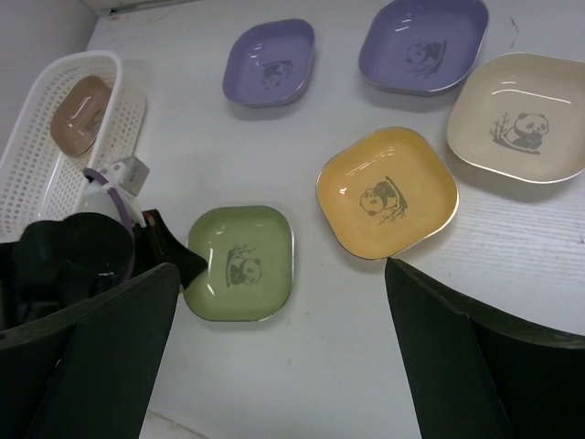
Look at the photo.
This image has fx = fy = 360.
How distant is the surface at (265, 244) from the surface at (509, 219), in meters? 0.284 m or so.
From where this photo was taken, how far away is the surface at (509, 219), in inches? The camera is 15.0 in from the surface at (509, 219).
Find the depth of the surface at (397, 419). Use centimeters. Depth: 36.8 cm.
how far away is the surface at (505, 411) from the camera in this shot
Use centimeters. Around 6.6 cm.
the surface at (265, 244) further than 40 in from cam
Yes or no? no
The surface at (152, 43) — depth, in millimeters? The camera is 708 mm from the surface at (152, 43).
